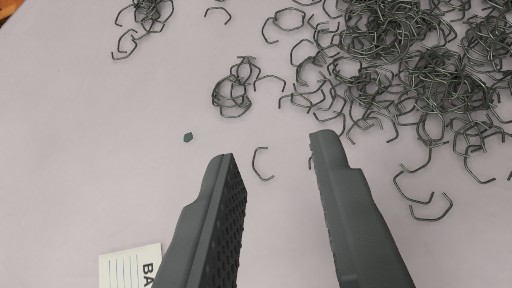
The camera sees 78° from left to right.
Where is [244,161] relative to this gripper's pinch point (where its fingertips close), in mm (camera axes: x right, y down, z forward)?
(-23, 17, 220)

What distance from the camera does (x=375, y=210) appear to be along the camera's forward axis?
0.257 feet

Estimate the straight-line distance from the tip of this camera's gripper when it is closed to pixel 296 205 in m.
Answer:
0.206

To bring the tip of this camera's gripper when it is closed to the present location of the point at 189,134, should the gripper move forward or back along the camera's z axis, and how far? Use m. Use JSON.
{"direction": "forward", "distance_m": 0.241}

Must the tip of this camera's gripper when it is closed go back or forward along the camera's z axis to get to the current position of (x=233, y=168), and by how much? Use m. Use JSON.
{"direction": "back", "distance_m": 0.020}

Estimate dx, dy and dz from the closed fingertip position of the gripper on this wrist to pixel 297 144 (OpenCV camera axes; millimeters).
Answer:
(38, -2, 213)

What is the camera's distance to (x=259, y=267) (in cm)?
32.8

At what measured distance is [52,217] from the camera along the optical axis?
392 millimetres

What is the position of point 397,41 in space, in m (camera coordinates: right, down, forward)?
(0.166, -0.120, 0.373)

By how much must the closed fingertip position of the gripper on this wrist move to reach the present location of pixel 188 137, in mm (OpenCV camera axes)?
(-91, -11, 240)

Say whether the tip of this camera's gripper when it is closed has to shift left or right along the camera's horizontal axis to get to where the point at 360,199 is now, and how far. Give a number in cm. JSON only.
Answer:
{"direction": "right", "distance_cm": 1.8}

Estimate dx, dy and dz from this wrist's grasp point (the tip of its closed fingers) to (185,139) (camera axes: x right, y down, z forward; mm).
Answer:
(-95, -8, 240)

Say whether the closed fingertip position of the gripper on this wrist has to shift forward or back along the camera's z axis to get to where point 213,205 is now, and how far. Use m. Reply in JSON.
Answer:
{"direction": "back", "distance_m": 0.044}

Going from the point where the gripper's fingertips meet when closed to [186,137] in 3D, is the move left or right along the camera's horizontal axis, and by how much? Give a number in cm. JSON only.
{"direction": "left", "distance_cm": 9.4}

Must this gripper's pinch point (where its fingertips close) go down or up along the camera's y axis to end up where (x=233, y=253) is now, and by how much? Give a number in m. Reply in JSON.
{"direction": "down", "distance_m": 0.032}

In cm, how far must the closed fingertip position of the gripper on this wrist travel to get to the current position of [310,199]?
20.6

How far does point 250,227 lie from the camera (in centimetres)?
34.2
